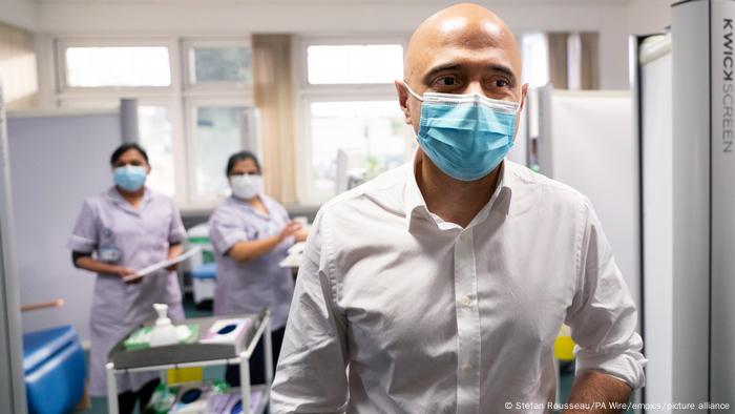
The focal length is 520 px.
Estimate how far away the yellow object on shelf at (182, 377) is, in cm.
208.2
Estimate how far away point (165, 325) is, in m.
1.818
